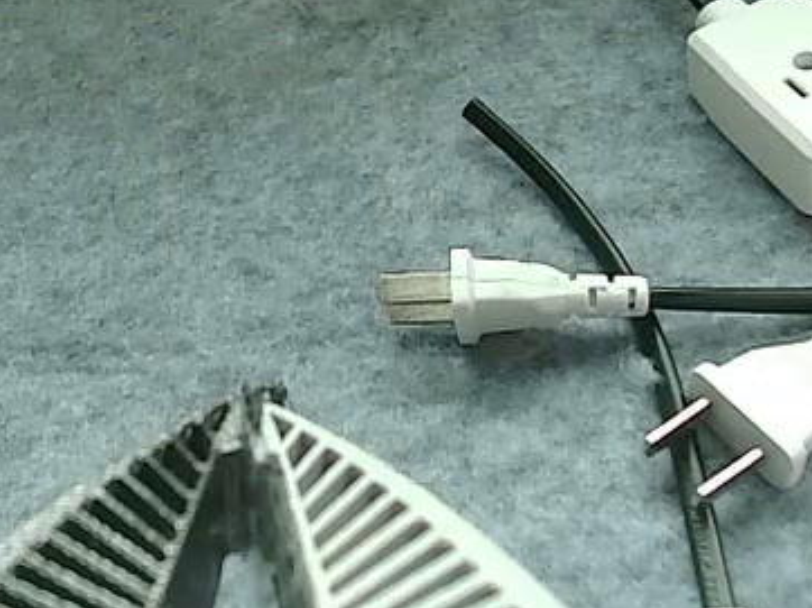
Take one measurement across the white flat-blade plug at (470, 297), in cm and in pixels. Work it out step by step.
Actual size ≈ 4.5 cm
Edges: (377, 283), (601, 318)
Size in the image = √((601 − 377)² + (318 − 283)²) = 227 px
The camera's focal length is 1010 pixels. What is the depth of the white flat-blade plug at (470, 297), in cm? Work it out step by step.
Depth = focal length × actual size ÷ size in the image = 1010 × 4.5 ÷ 227 = 20.0 cm
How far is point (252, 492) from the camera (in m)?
0.118
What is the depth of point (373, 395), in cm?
21.5
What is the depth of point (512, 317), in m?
0.204
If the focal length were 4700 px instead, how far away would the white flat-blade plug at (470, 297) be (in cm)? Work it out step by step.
Depth = focal length × actual size ÷ size in the image = 4700 × 4.5 ÷ 227 = 93.2 cm
